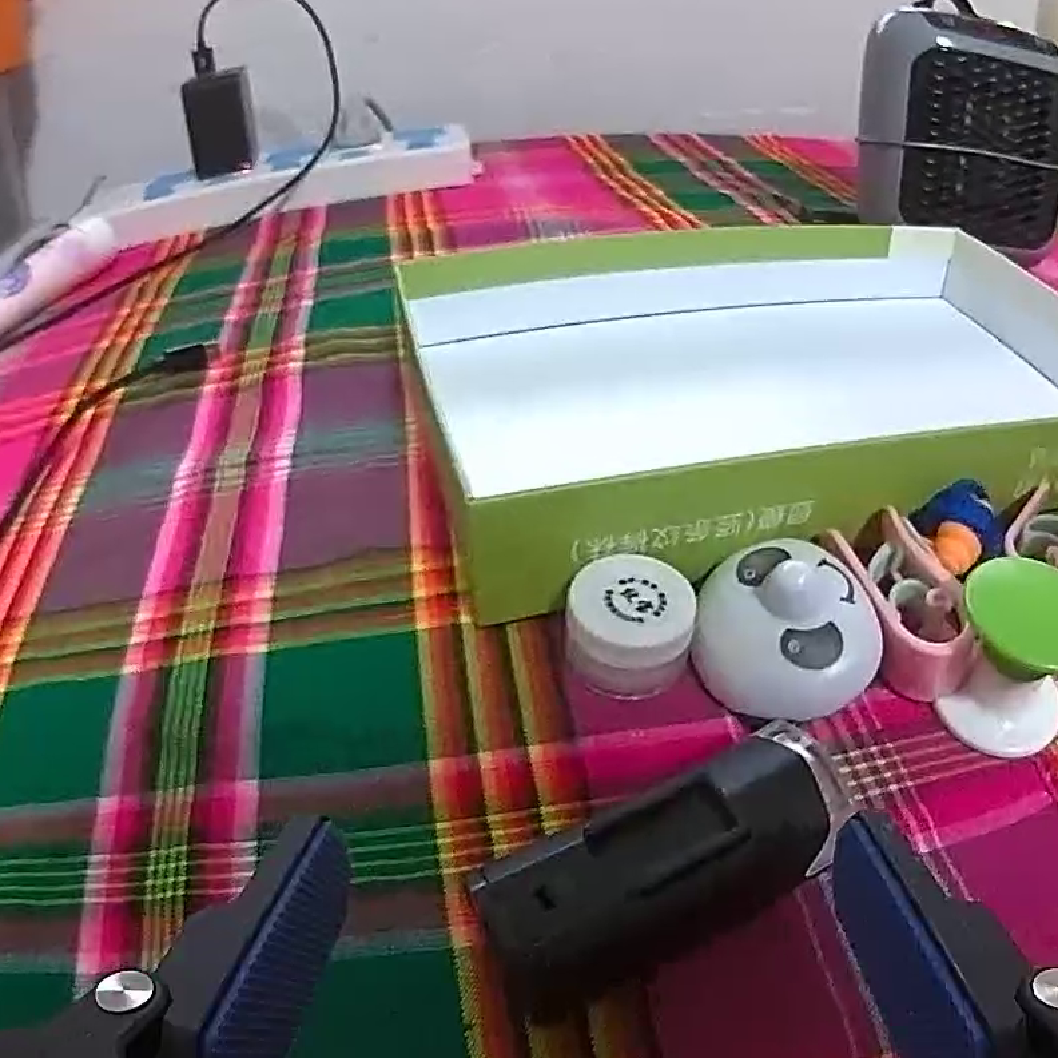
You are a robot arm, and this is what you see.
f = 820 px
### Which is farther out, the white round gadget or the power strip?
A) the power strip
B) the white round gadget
A

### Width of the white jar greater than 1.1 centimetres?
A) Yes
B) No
A

